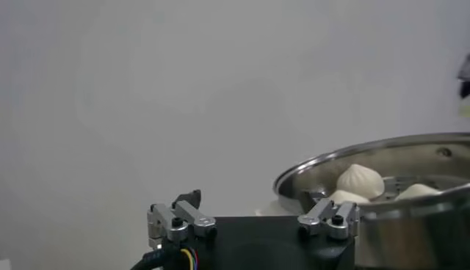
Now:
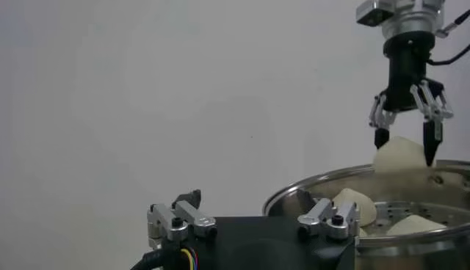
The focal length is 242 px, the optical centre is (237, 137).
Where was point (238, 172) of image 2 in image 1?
[248, 153]
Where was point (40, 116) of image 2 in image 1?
[58, 106]
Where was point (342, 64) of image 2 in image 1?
[350, 43]
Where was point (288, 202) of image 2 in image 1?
[298, 179]
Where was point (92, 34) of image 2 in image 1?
[101, 24]
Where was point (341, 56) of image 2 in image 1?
[349, 34]
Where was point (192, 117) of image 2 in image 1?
[202, 102]
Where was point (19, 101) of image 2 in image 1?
[38, 93]
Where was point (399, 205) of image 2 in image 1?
[407, 179]
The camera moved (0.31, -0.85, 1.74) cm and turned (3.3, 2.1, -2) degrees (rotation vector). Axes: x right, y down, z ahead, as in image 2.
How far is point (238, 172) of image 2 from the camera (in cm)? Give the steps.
In image 1: (248, 153)
Lens distortion: small
Without the rotation = (248, 153) rotated by (-3.3, -2.1, 2) degrees = (238, 167)
Disparity in y = 167 - 172 = -5 px, too small to triangulate
Estimated depth ~ 62.8 cm
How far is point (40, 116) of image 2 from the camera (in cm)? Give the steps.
In image 1: (58, 106)
Lens distortion: small
Without the rotation = (58, 106) rotated by (-3.3, -2.1, 2) degrees = (46, 113)
Disparity in x = 46 - 40 = 6 px, too small to triangulate
Estimated depth ~ 56.4 cm
